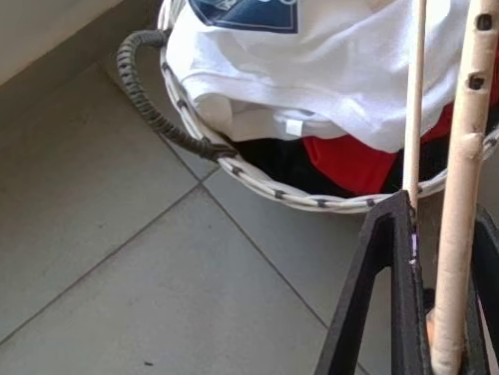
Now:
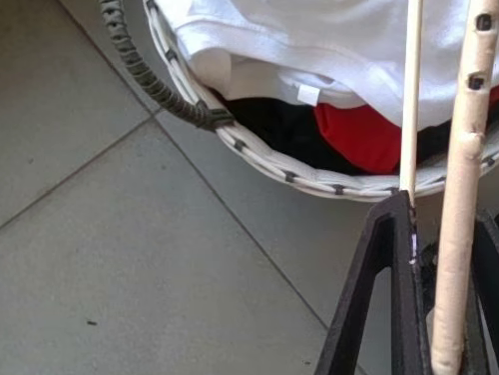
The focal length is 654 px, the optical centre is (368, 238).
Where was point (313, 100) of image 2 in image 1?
[299, 131]
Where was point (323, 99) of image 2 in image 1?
[308, 130]
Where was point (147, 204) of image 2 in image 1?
[196, 258]
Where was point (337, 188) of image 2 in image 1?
[320, 202]
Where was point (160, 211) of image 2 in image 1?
[207, 263]
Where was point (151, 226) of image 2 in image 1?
[199, 277]
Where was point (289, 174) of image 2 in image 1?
[279, 192]
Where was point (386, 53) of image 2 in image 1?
[352, 85]
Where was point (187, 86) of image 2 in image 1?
[194, 127]
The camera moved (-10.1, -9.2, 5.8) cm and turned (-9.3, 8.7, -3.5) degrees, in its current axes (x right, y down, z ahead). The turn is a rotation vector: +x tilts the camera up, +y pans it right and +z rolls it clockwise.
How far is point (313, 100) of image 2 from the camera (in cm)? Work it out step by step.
Match in image 1: (299, 131)
Lens distortion: small
Corrected for the turn = (299, 131) rotated by (9.3, -8.7, 3.5) degrees = (201, 6)
Disparity in x = 201 - 313 = -112 px
Pixels from centre = 201 - 368 = -167 px
Depth = (focal length × move right - pixels from centre × move ahead) / disparity = (654 × (-10.1) - (-167) × 5.8) / (-112) = (-6605.4 - (-968.6)) / (-112) = -5636.8 / (-112) = 50.3 cm
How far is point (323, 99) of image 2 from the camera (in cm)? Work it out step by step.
Match in image 1: (308, 130)
Lens distortion: small
Corrected for the turn = (308, 130) rotated by (9.3, -8.7, 3.5) degrees = (211, 5)
Disparity in x = 211 - 323 = -112 px
Pixels from centre = 211 - 368 = -157 px
Depth = (focal length × move right - pixels from centre × move ahead) / disparity = (654 × (-10.1) - (-157) × 5.8) / (-112) = (-6605.4 - (-910.6)) / (-112) = -5694.8 / (-112) = 50.8 cm
